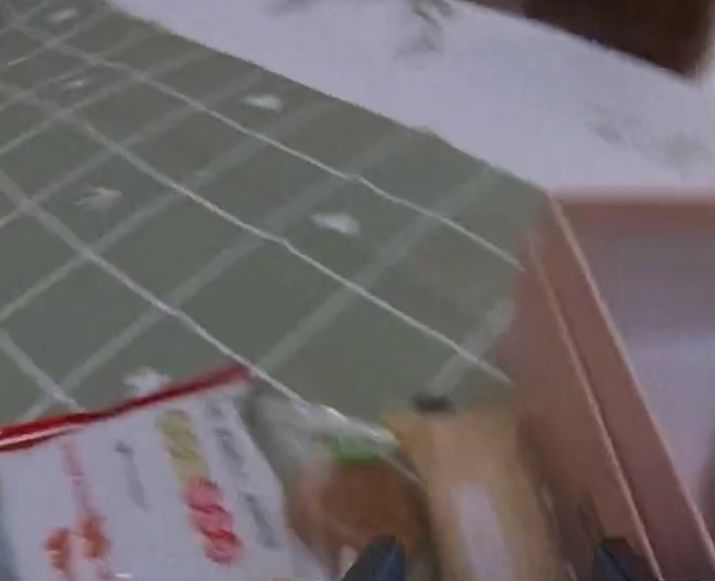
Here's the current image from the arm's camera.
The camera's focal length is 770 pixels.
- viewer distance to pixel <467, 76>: 38.9 cm.
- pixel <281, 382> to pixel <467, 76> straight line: 21.6 cm.
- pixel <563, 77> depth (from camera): 38.9 cm.
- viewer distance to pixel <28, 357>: 25.0 cm.
